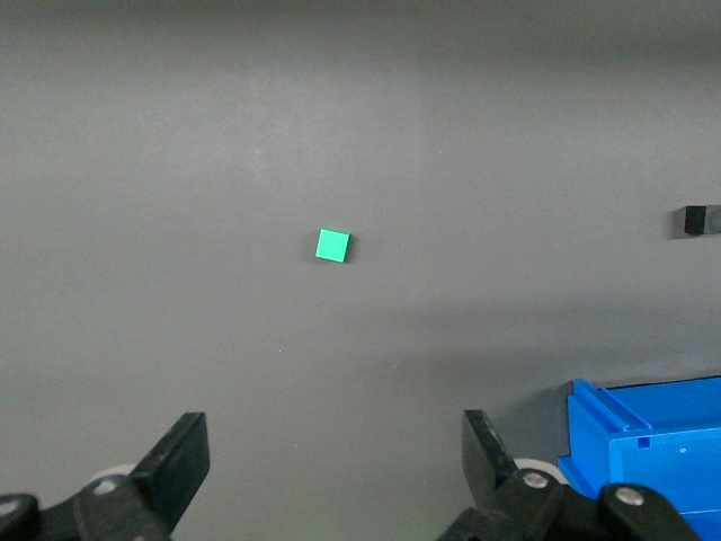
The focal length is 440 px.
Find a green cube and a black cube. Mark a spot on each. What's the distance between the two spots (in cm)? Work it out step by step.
Green cube: pixel (332, 244), depth ~ 54.4 cm
Black cube: pixel (701, 219), depth ~ 53.4 cm
Offset in the image plane ~ 45.6 cm
Depth offset = 54.4 - 53.4 = 1.0 cm
Straight-line distance = sqrt(offset in the image plane**2 + depth offset**2) = sqrt(45.6**2 + 1.0**2) = 45.6 cm
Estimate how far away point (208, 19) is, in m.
0.531
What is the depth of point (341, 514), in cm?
64.4
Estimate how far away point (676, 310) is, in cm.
58.0
